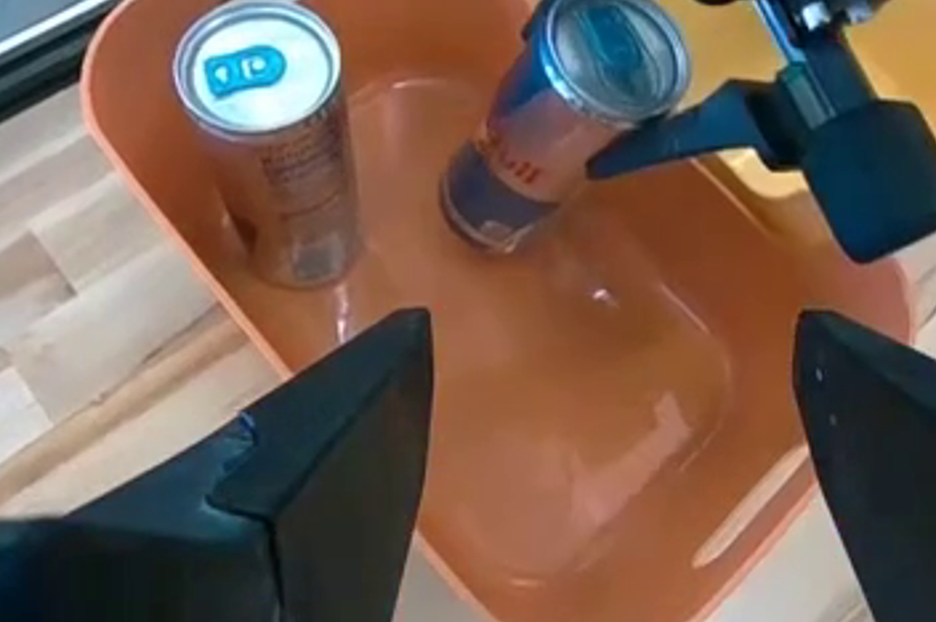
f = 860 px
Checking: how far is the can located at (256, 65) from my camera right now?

Close to 27.7 centimeters.

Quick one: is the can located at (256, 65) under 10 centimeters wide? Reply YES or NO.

YES

